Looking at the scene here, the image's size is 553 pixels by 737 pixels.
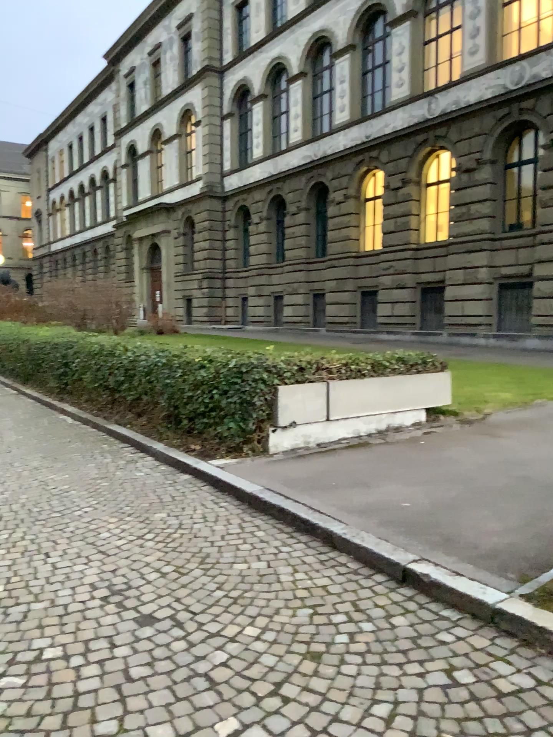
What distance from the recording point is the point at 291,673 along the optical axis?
2586 millimetres

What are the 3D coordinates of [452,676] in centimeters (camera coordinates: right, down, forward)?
(74, 133, 256)

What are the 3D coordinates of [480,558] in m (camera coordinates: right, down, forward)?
(1.18, 1.14, 3.50)

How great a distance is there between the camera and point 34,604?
10.5 feet

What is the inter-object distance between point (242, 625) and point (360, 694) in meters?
0.74

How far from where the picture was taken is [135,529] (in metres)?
4.31

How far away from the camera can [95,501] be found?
4934mm

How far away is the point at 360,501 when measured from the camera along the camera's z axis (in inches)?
180

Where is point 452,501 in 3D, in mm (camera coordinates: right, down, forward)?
(1302, 1035, 4484)

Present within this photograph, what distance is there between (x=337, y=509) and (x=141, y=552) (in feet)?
4.57

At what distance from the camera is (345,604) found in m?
3.19

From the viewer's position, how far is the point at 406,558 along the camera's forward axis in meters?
3.55

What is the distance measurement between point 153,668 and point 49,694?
42 cm

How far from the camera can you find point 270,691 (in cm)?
247

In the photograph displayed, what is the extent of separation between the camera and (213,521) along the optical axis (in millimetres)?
4535
